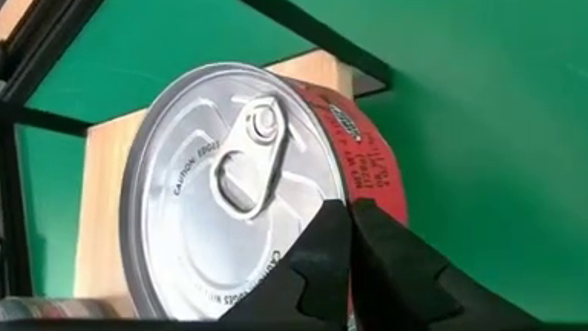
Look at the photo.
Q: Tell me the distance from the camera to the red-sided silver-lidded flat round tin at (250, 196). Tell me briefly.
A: The depth is 5.2 in.
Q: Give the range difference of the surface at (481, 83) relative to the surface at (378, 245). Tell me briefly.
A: 4.9 in, approximately.
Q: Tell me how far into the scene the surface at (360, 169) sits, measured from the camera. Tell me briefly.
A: Close to 4.6 in.
